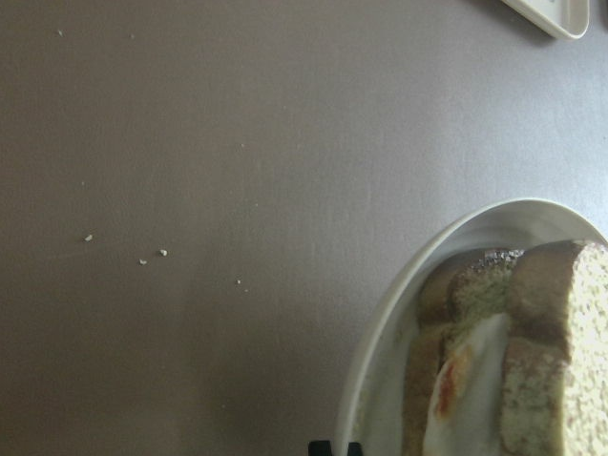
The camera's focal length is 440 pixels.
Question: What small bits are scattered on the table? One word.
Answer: crumbs

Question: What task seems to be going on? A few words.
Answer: making or serving a sandwich

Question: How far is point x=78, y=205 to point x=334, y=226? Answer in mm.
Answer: 115 millimeters

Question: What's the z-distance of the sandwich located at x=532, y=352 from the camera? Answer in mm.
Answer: 137 millimeters

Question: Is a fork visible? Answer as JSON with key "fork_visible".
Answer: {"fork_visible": false}

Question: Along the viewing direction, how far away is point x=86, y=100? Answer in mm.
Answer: 170 millimeters

